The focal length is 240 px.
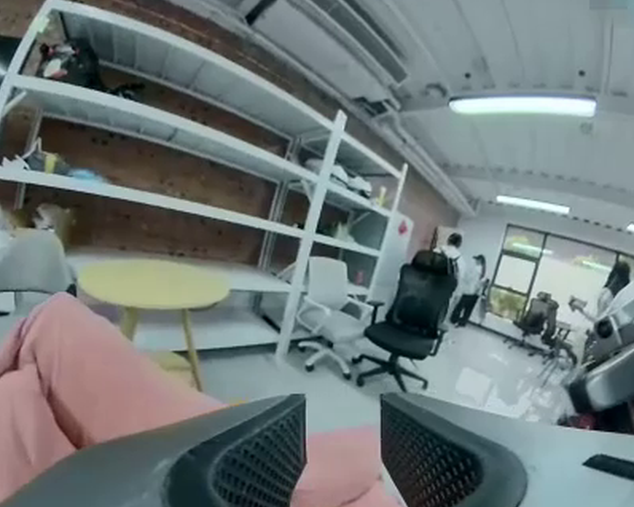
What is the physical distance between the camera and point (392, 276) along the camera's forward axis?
9.170ft

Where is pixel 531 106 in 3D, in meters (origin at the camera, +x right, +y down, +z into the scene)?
(1.589, -1.189, 1.308)

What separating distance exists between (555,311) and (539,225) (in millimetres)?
2027

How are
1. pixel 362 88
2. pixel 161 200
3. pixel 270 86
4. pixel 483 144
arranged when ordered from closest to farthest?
pixel 161 200
pixel 270 86
pixel 362 88
pixel 483 144

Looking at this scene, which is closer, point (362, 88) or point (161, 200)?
point (161, 200)

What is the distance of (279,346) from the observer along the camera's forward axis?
1889 millimetres

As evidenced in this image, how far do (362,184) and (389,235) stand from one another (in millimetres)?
636

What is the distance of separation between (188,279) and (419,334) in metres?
1.772

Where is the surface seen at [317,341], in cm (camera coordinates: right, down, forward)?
(0.0, 79.6, 208.2)

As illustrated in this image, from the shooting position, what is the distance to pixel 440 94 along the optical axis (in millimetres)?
1820

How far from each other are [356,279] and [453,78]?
2356mm

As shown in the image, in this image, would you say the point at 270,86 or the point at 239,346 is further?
the point at 239,346

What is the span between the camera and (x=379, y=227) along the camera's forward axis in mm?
2627

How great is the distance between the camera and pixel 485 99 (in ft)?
5.009

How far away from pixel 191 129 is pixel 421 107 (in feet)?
7.685

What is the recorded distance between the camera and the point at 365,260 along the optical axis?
8.766 ft

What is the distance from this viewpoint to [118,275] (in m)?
0.810

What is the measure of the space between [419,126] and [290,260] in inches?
100.52

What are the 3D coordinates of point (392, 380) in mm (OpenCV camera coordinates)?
(644, 1092, 1844)

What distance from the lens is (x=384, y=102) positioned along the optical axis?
2.336 metres

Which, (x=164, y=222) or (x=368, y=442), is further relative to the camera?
(x=164, y=222)

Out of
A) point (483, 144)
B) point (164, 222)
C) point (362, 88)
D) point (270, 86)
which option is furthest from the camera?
point (483, 144)

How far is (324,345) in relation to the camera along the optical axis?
2028mm
